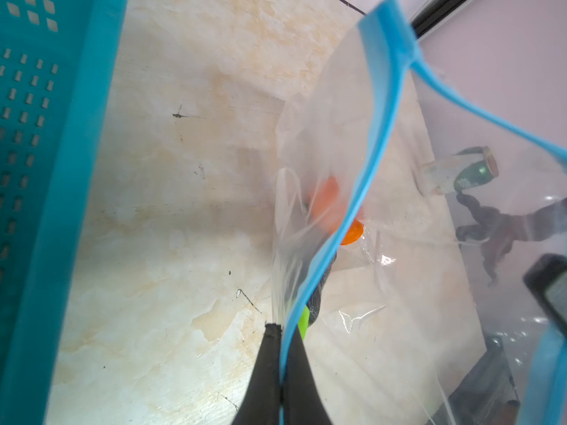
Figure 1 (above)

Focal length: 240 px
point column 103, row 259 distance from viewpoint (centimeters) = 18.5
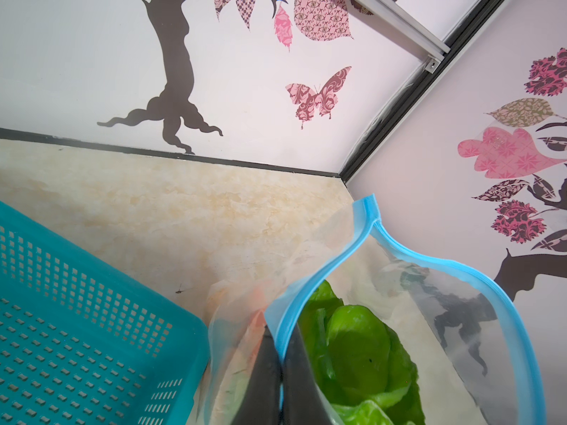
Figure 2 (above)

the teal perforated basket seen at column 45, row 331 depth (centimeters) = 28.2
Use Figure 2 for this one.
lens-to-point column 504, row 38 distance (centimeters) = 53.5
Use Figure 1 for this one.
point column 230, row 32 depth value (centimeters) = 29.5
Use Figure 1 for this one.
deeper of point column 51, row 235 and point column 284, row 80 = point column 284, row 80
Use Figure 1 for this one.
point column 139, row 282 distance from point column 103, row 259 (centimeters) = 3.2
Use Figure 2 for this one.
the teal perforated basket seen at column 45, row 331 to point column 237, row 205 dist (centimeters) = 34.7
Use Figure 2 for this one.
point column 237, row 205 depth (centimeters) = 54.0
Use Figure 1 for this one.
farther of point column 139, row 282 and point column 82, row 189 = point column 139, row 282
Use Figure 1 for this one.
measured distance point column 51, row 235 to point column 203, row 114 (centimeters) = 19.4
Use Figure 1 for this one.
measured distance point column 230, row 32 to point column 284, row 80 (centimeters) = 9.0
